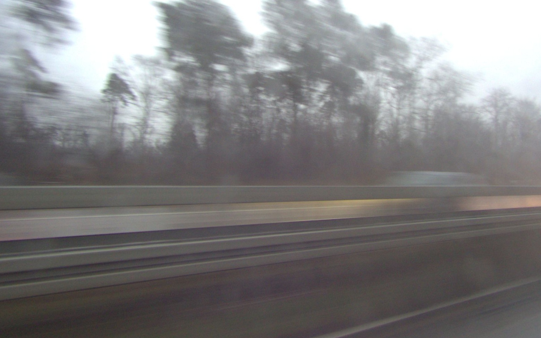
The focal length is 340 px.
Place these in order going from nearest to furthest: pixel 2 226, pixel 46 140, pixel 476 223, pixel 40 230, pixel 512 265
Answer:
pixel 2 226
pixel 40 230
pixel 512 265
pixel 476 223
pixel 46 140

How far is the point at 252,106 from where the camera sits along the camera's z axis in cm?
5325

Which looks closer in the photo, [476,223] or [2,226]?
[2,226]

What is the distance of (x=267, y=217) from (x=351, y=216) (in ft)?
5.36

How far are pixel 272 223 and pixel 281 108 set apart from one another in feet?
109

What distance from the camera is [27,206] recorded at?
2.86m

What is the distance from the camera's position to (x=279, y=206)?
13.0 ft

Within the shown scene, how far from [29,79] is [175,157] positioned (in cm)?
1462

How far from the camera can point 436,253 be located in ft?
19.2

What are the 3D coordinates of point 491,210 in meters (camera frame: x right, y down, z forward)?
(4.62, 0.83, 6.91)

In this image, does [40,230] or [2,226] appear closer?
[2,226]

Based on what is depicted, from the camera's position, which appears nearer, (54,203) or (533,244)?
(54,203)

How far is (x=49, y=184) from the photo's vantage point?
2.98 metres

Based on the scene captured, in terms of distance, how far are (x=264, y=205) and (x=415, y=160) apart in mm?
46838

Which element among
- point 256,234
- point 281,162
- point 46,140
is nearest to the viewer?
point 256,234

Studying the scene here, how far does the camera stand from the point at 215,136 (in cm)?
3369

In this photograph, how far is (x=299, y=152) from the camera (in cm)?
4562

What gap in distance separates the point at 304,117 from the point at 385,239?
41.5 metres

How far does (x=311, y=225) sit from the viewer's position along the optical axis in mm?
4776

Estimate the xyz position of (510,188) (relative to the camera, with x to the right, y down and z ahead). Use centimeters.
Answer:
(469, 37, 644)

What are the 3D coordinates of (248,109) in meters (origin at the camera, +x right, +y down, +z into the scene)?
(-3.41, -8.90, 53.24)

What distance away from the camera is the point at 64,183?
301 cm

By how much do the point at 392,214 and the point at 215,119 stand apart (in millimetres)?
29430
